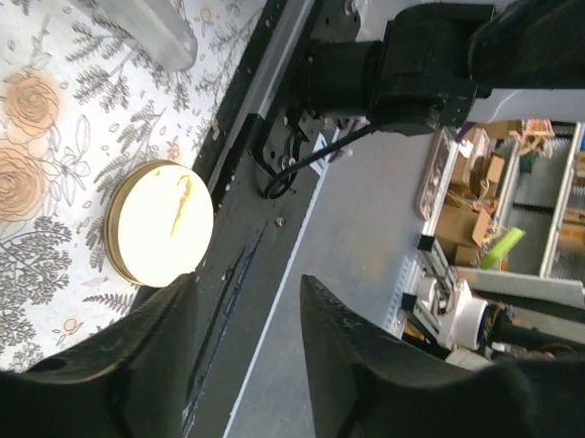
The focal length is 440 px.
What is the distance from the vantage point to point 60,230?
0.756 ft

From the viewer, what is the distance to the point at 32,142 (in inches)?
8.30

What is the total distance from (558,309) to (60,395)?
161.92 inches

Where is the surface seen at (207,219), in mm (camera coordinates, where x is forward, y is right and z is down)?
(312, -62, 0)

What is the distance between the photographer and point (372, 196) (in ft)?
1.91

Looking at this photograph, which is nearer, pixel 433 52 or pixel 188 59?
pixel 188 59

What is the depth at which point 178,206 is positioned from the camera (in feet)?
0.94

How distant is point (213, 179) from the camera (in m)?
0.34

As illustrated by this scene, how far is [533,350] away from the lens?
0.97 metres

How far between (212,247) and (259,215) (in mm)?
59

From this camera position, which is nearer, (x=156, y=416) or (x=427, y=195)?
(x=156, y=416)

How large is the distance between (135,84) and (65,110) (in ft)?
0.16

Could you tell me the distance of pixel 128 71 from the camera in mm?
252

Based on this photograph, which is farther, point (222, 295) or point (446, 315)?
point (446, 315)

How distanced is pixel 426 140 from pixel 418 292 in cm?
28.9

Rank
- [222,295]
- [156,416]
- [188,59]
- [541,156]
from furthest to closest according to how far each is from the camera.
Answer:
[541,156], [222,295], [188,59], [156,416]

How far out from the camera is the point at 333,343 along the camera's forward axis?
0.09m

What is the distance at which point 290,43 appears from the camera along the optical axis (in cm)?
38.0

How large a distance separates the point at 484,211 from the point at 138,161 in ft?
9.96

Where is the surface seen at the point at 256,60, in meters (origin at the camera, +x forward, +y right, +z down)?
(0.371, -0.032, -0.135)

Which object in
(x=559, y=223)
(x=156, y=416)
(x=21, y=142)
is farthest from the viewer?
(x=559, y=223)

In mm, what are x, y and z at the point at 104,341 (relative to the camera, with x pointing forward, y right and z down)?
(83, -38, 25)

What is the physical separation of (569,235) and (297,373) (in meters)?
3.75
